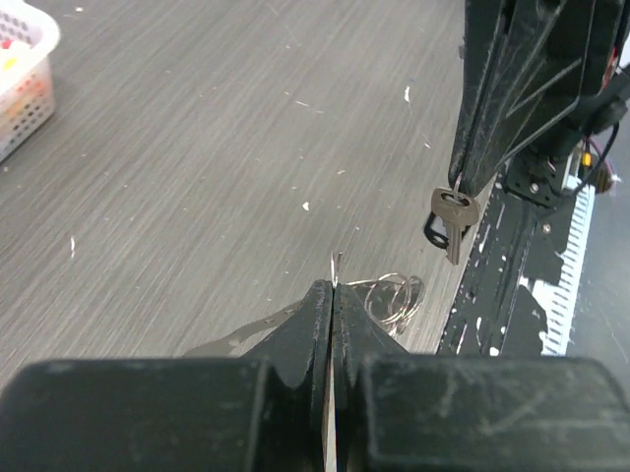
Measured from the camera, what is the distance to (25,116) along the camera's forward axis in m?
0.45

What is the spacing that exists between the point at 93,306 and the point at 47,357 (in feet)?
0.18

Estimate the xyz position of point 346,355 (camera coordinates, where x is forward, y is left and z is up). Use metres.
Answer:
(0.081, -0.006, -0.023)

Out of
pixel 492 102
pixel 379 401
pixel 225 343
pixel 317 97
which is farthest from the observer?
pixel 317 97

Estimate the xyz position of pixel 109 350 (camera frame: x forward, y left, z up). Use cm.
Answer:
(39.5, 18.7, -10.5)

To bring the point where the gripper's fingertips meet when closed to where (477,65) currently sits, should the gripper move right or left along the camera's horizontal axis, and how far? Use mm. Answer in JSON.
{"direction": "right", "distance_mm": 65}

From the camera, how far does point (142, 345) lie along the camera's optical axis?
399 mm

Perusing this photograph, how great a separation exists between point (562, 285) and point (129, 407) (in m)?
0.53

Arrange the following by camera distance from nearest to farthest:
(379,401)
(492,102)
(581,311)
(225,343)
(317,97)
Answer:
(379,401), (492,102), (225,343), (581,311), (317,97)

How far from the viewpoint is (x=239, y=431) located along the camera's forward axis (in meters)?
0.03

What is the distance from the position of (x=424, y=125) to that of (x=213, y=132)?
27.3 centimetres

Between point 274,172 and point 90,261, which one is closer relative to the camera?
point 90,261

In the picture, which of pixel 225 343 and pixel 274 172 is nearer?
pixel 225 343

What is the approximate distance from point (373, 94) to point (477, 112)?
41.7 centimetres

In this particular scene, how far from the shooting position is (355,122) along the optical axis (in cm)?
55.0

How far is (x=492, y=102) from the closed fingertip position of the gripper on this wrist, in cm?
10.6

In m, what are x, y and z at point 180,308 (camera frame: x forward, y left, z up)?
(0.418, 0.130, -0.070)

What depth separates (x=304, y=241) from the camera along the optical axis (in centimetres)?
46.5

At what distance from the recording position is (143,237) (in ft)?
1.47

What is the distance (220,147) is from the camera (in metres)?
0.51

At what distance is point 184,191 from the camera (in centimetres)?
47.7

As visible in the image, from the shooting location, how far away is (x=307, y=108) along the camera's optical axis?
0.55 meters

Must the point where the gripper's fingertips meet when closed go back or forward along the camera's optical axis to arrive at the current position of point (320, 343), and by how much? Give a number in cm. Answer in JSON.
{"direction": "back", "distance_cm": 5.8}

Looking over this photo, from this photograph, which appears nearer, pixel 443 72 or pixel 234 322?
pixel 234 322

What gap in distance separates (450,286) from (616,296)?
20.2 centimetres

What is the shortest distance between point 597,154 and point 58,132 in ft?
2.27

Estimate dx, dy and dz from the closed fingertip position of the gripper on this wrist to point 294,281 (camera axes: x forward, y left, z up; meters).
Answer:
(0.293, 0.026, -0.029)
